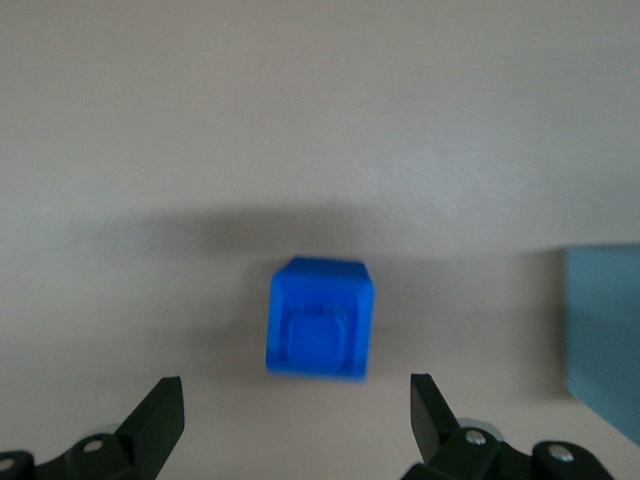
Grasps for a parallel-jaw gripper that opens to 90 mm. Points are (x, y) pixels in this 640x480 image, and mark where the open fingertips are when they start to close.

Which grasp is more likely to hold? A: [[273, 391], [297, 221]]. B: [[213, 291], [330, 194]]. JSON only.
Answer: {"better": "A", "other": "slips"}

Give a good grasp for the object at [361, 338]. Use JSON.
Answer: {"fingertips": [[257, 306], [389, 318]]}

